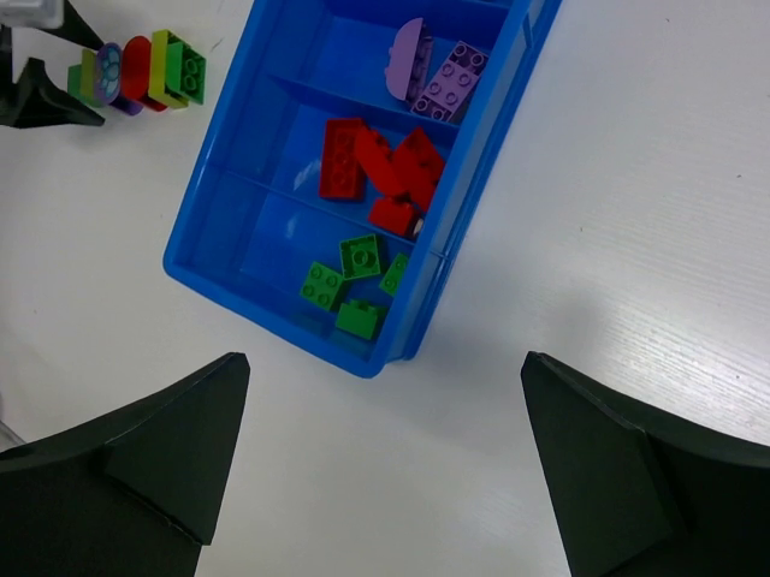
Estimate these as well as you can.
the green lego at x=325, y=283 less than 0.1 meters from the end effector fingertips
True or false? false
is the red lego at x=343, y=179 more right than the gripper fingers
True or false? false
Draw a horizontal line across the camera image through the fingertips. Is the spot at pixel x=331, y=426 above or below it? In the camera image, the spot at pixel x=331, y=426 is below the fingertips.
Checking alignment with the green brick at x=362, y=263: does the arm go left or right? That's left.
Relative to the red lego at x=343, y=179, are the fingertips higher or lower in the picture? The fingertips are lower in the picture.
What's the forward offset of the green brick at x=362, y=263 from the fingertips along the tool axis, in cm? The green brick at x=362, y=263 is 17.8 centimeters ahead.
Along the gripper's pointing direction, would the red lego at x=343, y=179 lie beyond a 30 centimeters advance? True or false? false
